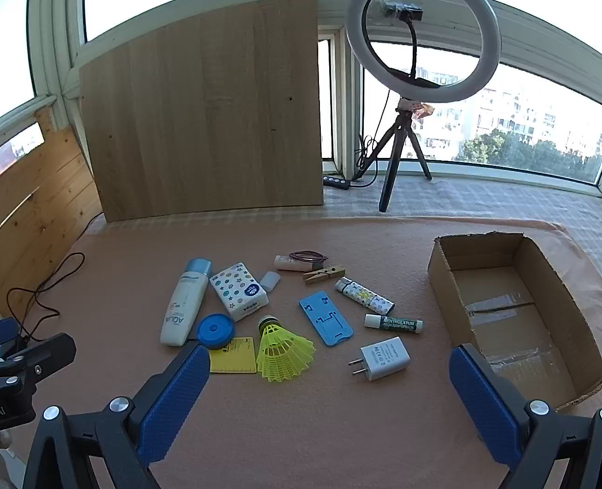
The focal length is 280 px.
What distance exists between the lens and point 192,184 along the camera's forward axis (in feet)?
1.807

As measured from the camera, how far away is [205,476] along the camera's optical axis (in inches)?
8.04

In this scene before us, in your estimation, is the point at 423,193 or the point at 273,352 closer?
the point at 273,352

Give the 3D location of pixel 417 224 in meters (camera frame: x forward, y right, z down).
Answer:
(0.475, 0.205, -0.038)

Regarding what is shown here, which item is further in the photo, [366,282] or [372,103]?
[372,103]

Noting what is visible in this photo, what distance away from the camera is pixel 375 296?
35.2 cm

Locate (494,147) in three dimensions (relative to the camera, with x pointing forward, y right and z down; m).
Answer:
(0.582, 0.490, -0.261)

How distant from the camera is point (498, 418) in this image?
5.6 cm

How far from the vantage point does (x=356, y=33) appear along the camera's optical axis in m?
0.382

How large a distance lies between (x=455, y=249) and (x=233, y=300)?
0.308 meters

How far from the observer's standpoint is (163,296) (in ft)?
1.324

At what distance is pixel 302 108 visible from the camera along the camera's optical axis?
1.515ft

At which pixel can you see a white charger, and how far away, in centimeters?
[380, 361], 27.0 centimeters

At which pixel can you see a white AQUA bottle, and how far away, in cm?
[184, 304], 35.5 cm

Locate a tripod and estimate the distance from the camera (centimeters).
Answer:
[421,34], 40.8 centimeters

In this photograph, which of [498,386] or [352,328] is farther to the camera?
[352,328]

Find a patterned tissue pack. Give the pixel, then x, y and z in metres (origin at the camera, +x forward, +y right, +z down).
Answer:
(240,290), at (0.360, -0.079, 0.058)

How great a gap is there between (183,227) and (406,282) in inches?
16.96

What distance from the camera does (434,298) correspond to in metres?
0.349

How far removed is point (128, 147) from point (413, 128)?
648mm

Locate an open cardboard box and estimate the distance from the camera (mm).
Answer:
(511, 306), 310 mm

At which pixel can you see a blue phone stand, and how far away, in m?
(325, 318), 0.341 m

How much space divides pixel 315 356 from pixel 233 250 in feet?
0.775
